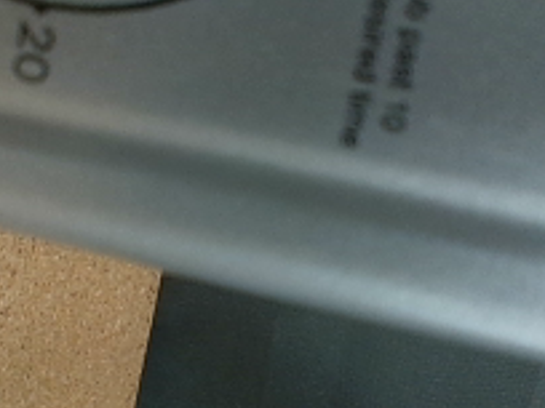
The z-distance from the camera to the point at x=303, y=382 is 42.2cm.
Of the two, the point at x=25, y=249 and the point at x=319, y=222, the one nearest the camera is the point at x=319, y=222.
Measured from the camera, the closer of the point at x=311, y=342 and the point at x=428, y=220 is the point at x=428, y=220.
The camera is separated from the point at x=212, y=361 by 43.5cm.
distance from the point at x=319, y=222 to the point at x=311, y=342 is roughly 37.0cm
